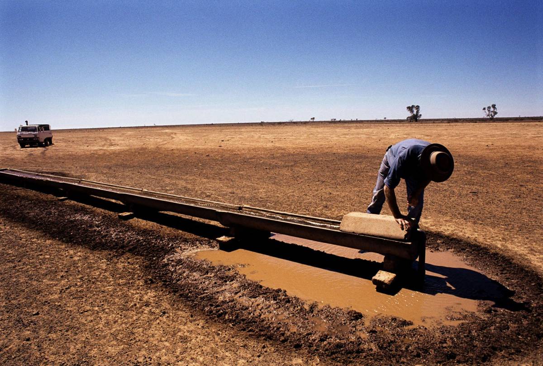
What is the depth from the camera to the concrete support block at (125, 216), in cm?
699.2
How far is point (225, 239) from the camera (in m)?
5.383
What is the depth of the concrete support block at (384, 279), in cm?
392.8
